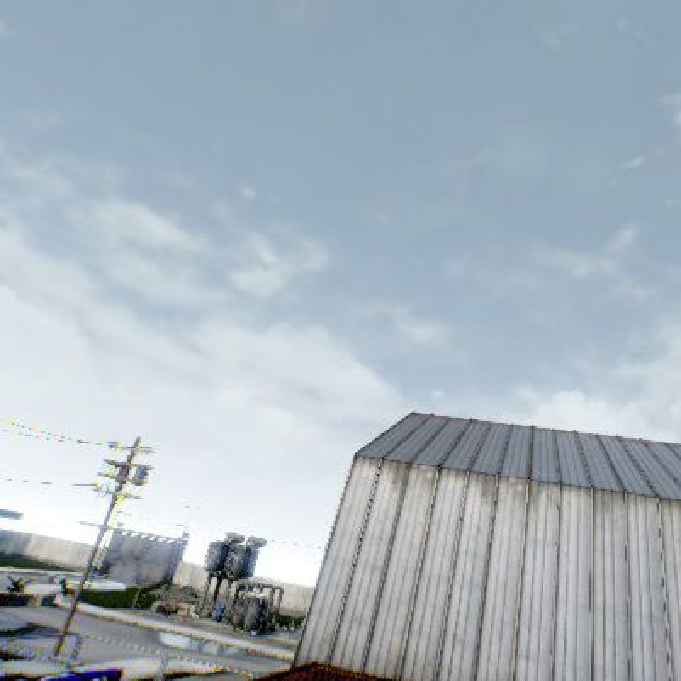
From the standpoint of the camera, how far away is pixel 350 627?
22.9m

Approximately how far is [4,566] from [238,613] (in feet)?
120

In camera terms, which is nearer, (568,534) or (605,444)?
(568,534)

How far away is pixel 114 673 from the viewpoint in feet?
46.3

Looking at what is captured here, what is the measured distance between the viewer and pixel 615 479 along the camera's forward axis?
25055mm

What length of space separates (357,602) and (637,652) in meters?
11.3

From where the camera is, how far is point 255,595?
157ft

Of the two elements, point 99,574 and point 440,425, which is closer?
point 440,425

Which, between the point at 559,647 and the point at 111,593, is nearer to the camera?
the point at 559,647

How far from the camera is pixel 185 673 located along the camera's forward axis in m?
30.0

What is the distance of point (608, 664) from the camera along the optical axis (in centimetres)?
1955

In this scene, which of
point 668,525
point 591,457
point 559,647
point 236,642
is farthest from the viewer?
point 236,642

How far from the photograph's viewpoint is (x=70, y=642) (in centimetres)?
3373

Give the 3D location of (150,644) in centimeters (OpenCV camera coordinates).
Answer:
(-1166, 1949, 3699)

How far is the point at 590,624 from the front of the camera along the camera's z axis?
67.0 feet

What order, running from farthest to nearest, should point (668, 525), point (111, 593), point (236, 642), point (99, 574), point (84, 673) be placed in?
point (99, 574) → point (111, 593) → point (236, 642) → point (668, 525) → point (84, 673)

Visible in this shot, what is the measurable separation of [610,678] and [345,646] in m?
10.4

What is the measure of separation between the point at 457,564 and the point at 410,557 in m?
2.13

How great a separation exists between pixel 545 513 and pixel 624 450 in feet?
35.7

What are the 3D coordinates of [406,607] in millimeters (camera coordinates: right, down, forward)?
(2956, 11321, 22802)

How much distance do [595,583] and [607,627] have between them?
1.65 metres

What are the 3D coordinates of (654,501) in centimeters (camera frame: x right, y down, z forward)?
(1417, 736, 2260)

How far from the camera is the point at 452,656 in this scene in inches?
835
